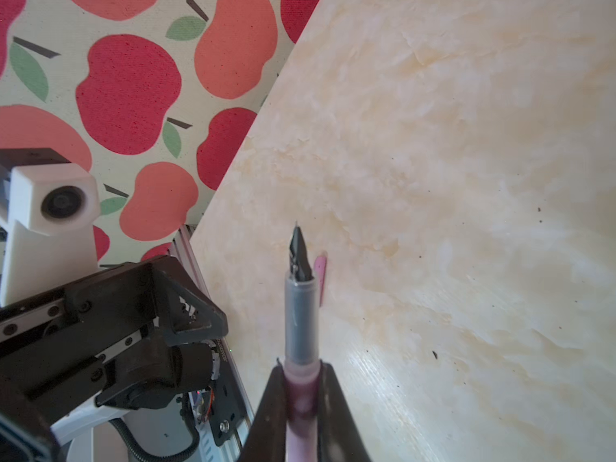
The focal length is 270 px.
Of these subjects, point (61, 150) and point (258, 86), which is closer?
point (61, 150)

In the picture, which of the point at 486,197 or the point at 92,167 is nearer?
the point at 486,197

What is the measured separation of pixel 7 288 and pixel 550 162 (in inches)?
14.89

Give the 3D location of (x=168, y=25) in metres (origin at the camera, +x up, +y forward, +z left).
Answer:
(0.309, 0.422, 0.225)

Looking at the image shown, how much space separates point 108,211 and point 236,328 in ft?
1.15

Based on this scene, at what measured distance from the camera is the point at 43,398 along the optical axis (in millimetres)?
157

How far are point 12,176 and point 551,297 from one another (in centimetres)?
34.1

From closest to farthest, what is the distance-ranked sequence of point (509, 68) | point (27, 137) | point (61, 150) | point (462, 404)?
point (462, 404)
point (509, 68)
point (27, 137)
point (61, 150)

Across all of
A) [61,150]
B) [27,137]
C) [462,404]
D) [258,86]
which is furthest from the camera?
[258,86]

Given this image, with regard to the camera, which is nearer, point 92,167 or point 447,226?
point 447,226

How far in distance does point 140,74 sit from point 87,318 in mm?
415

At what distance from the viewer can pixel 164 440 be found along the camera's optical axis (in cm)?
48.3

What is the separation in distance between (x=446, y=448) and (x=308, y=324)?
22.6cm

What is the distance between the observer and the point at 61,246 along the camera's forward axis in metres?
0.17

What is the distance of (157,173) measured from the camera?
1.764 ft

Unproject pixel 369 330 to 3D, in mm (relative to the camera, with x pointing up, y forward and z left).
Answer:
(-95, 286, -63)

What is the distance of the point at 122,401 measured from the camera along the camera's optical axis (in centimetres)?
30.9

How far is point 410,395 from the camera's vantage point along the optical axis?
0.25 m

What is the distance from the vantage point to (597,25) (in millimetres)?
217

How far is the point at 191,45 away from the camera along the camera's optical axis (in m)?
0.45

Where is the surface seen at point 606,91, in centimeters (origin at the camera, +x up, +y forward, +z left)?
(9.7, 20.6, -22.2)

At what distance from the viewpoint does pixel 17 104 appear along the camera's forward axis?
0.38m
